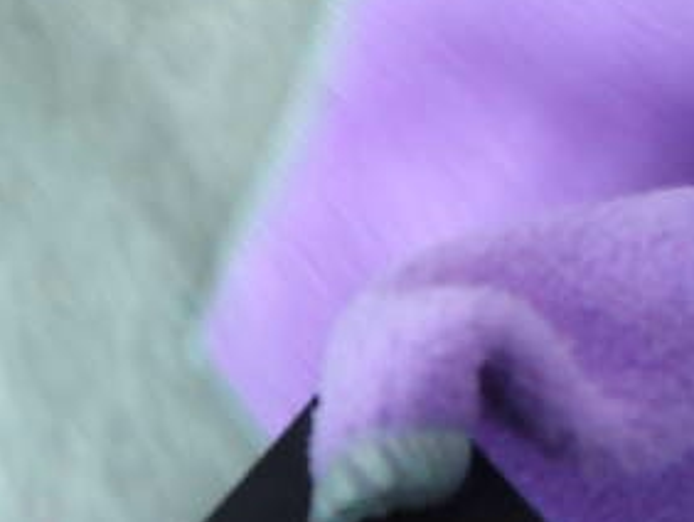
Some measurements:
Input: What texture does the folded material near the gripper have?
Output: Soft and fuzzy.
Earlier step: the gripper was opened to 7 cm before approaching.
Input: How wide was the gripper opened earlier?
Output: The gripper was opened to 7 cm.
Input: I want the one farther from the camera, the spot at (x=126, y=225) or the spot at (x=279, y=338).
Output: The spot at (x=126, y=225).
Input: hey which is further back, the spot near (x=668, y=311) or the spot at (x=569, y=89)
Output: The spot at (x=569, y=89).
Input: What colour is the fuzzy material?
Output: Purple.
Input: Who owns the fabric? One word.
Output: Unknown
